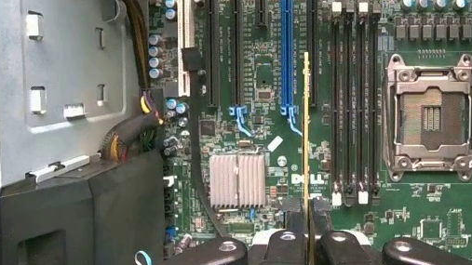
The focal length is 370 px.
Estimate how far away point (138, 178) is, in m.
0.244
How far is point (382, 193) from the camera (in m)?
0.301
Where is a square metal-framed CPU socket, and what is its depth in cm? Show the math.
Pixel: (431, 112)
Endpoints: (431, 67), (431, 170)
Size in pixels = 170 - 67 = 103 px
Real size ~ 8.3 cm
Distance = focal length * real size / size in pixels = 370 * 8.3 / 103 = 29.8 cm
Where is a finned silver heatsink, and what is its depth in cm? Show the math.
Pixel: (236, 175)
Endpoints: (210, 181), (264, 180)
Size in pixels = sqrt((264 - 210)**2 + (181 - 180)**2) = 54 px
Real size ~ 4.4 cm
Distance = focal length * real size / size in pixels = 370 * 4.4 / 54 = 30.1 cm
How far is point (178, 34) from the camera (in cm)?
28.8
